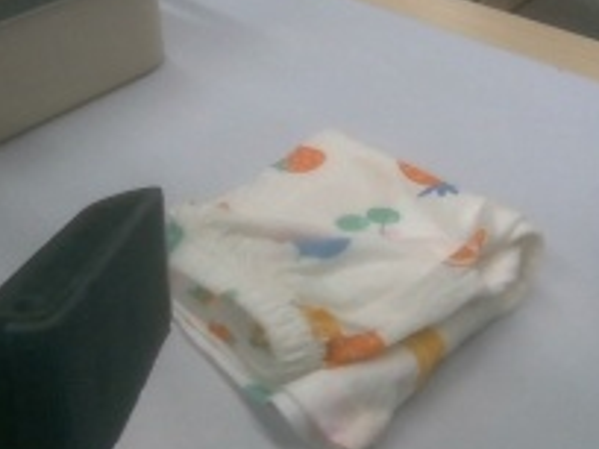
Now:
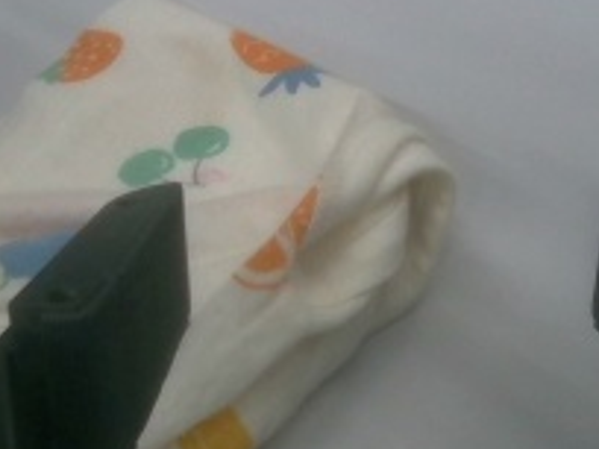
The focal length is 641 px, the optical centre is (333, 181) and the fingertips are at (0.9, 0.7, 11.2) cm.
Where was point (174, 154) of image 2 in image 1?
[367, 218]
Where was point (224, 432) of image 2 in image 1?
[433, 339]
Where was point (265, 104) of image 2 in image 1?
[422, 200]
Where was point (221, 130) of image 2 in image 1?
[395, 211]
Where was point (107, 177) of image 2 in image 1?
[328, 223]
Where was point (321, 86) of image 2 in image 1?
[459, 194]
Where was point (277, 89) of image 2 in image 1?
[431, 193]
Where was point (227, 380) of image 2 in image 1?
[444, 306]
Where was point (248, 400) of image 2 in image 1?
[447, 324]
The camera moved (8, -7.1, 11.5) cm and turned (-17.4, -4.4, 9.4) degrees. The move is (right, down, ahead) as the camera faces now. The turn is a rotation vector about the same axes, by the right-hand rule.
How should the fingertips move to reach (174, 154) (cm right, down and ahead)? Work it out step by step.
Same point in image 1: (367, 218)
Lens distortion: small
With the camera's turn undone = (367, 218) rotated by (17.4, 4.4, -9.4) degrees = (408, 10)
Parallax in x = 408 - 174 = 234 px
Pixels from centre = 408 - 333 = 75 px
Depth = (focal length × move right - pixels from centre × move ahead) / parallax = (641 × 8 - 75 × 11.5) / 234 = (5128 - 862.5) / 234 = 4265.5 / 234 = 18.2 cm
Right of the camera = (x - centre x) × depth / focal length = (174 - 333) × 18.2 / 641 = -4.5 cm
Down from the camera = (y - centre y) × depth / focal length = (154 - 181) × 18.2 / 641 = -0.8 cm
From the fingertips = (right, down, depth) - fingertips = (-4.5, -0.8, 18.2) - (0.9, 0.7, 11.2) = (-5.4, -1.5, 7.0) cm
If I closed now, would that point be between the fingertips? no
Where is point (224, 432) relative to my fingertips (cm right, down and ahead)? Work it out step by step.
Same point in image 1: (433, 339)
Lens distortion: small
With the camera's turn undone = (433, 339) rotated by (17.4, 4.4, -9.4) degrees = (490, 121)
Parallax in y = 121 - 432 = -311 px
Pixels from centre = 121 - 181 = -60 px
Depth = (focal length × move down - pixels from centre × move ahead) / parallax = (641 × (-7.1) - (-60) × 11.5) / (-311) = (-4551.1 - (-690)) / (-311) = -3861.1 / (-311) = 12.4 cm
Right of the camera = (x - centre x) × depth / focal length = (224 - 333) × 12.4 / 641 = -2.1 cm
Down from the camera = (y - centre y) × depth / focal length = (432 - 181) × 12.4 / 641 = 4.9 cm
From the fingertips = (right, down, depth) - fingertips = (-2.1, 4.9, 12.4) - (0.9, 0.7, 11.2) = (-3.0, 4.2, 1.2) cm
If I closed now, would that point be between the fingertips? no
